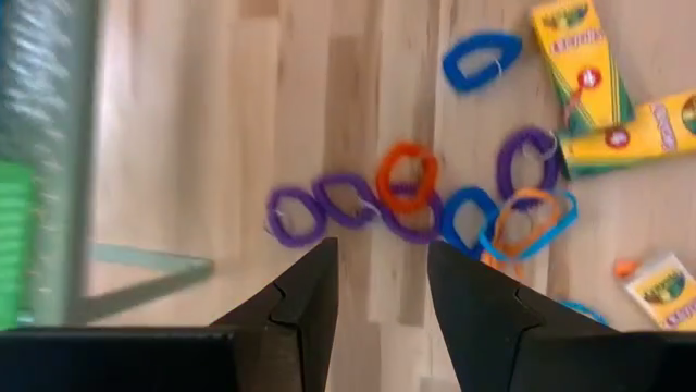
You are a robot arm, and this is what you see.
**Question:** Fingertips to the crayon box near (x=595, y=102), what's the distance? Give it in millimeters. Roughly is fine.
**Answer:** 213mm

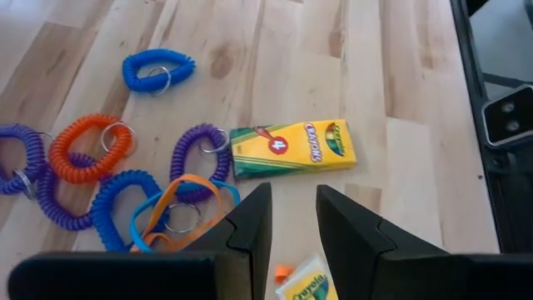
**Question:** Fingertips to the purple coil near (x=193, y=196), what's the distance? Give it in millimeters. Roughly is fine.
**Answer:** 100mm

